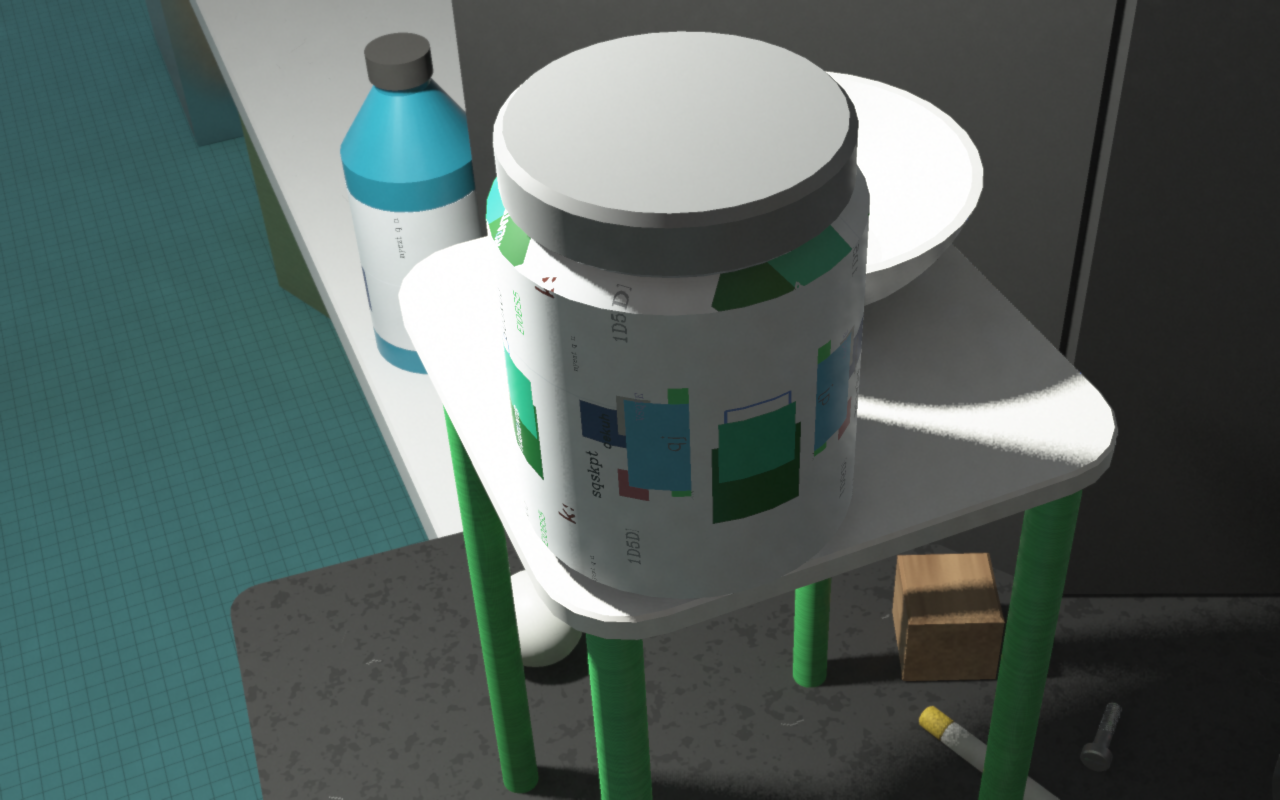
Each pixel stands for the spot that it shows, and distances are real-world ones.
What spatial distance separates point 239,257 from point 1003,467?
2020mm

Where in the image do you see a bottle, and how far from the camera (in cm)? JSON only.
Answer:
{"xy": [405, 181], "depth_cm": 73.9}

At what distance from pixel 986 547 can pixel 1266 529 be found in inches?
4.44

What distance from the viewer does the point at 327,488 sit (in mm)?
1924

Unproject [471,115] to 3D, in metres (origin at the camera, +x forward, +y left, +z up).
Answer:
(0.727, 0.076, 0.128)

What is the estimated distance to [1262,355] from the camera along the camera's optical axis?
0.593 m

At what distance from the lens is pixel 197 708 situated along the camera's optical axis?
5.508 ft

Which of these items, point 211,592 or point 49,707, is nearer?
point 49,707

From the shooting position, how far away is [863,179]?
34.0 centimetres

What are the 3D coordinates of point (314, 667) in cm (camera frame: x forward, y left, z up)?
(67.0, 13.6, -11.1)

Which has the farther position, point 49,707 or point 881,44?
point 49,707

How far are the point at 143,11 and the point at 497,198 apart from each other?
276.9cm

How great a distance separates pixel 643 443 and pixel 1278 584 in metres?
0.437

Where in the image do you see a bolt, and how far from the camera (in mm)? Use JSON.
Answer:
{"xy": [1099, 748], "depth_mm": 609}

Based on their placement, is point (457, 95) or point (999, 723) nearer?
point (999, 723)

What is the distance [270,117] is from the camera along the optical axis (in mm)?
1014

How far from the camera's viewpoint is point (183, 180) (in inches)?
96.64

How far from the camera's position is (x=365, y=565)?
2.341 ft

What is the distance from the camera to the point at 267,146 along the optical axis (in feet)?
3.241
